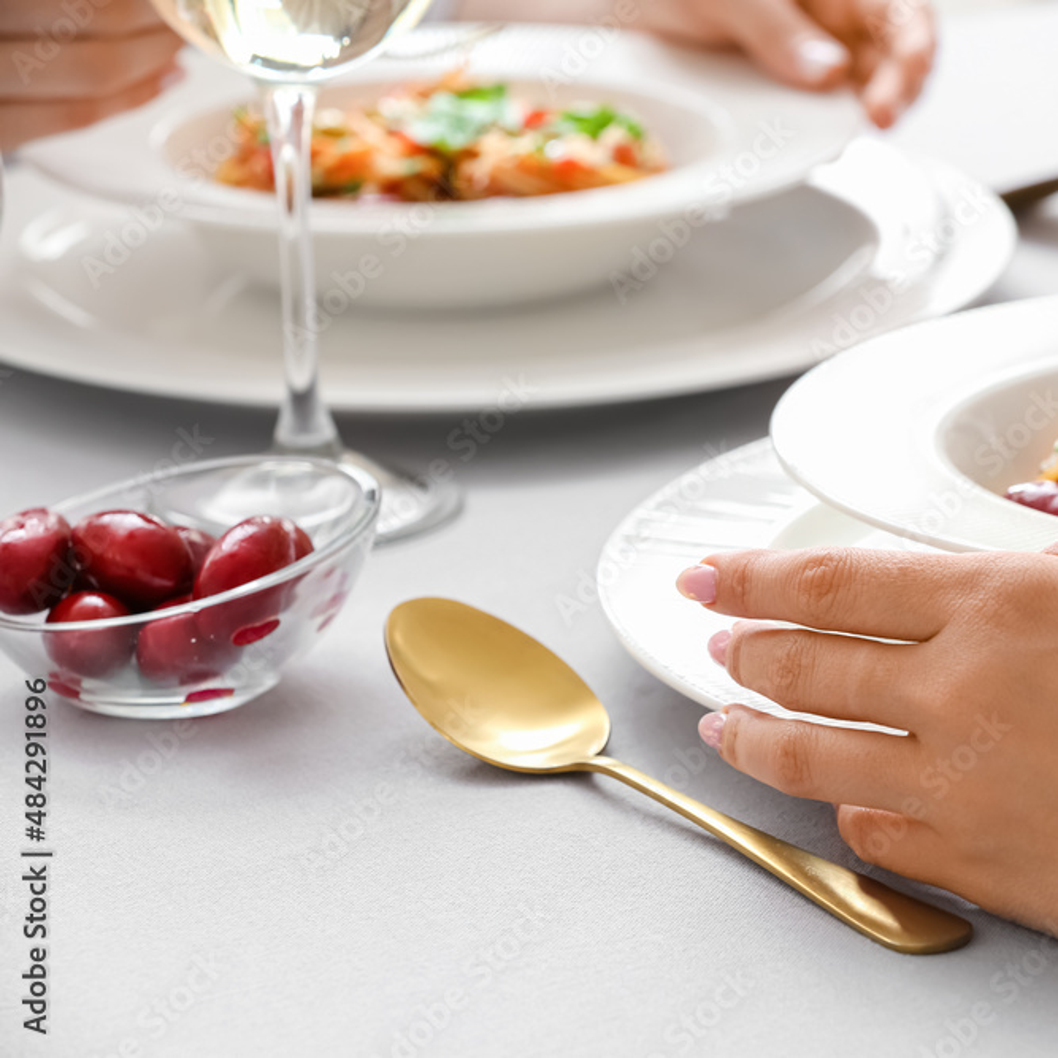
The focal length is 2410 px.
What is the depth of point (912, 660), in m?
0.569
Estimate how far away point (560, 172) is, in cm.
101.3
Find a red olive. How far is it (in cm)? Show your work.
Location: (240, 570)
Edges: (221, 641), (270, 516)
Span in pixels = sqrt((270 - 221)^2 + (641 - 516)^2) = 134 px
Real span ≈ 3.6 cm
Distance = focal length * real span / span in pixels = 2410 * 3.6 / 134 = 64.7 cm
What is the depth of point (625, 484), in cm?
81.9
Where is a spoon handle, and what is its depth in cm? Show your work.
Location: (814, 874)
Edges: (592, 760), (957, 947)
Span in pixels = sqrt((957 - 592)^2 + (947 - 760)^2) = 410 px
Real span ≈ 9.7 cm
Distance = focal length * real span / span in pixels = 2410 * 9.7 / 410 = 57.0 cm
